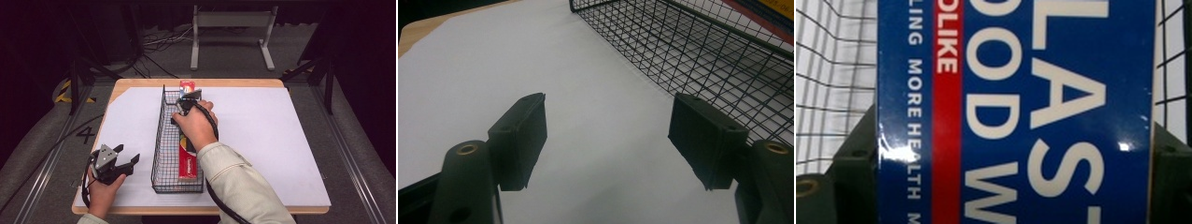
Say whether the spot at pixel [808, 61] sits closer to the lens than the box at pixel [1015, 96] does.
No.
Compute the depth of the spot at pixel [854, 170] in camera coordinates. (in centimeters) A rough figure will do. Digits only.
6
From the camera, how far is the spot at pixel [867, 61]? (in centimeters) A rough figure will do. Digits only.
19
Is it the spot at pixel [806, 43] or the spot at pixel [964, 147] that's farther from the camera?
spot at pixel [806, 43]
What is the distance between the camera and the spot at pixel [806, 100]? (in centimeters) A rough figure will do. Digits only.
19
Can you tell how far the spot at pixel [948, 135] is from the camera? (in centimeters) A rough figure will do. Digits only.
6
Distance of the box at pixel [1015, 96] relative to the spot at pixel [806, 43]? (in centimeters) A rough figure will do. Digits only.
18
